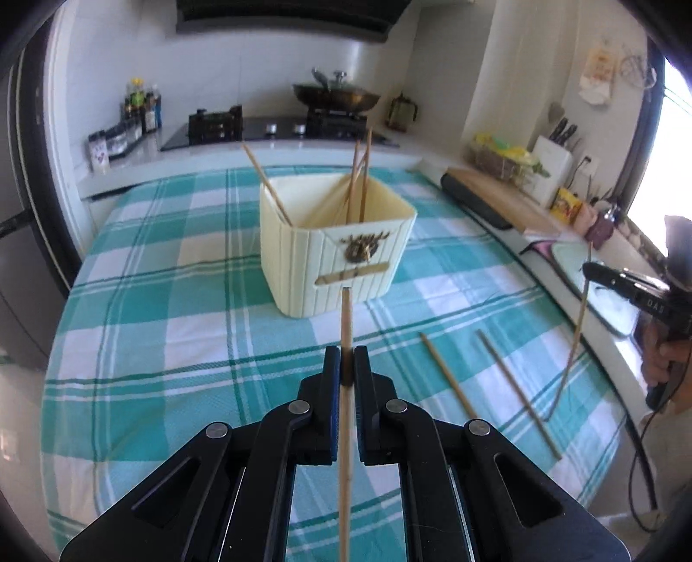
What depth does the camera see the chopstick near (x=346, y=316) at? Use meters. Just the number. 0.145
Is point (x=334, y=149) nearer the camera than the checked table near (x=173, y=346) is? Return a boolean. False
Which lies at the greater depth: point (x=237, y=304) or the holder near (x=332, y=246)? point (x=237, y=304)
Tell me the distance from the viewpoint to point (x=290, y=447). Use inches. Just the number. 2.5
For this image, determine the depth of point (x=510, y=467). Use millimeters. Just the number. 48
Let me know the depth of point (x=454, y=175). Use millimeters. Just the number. 647
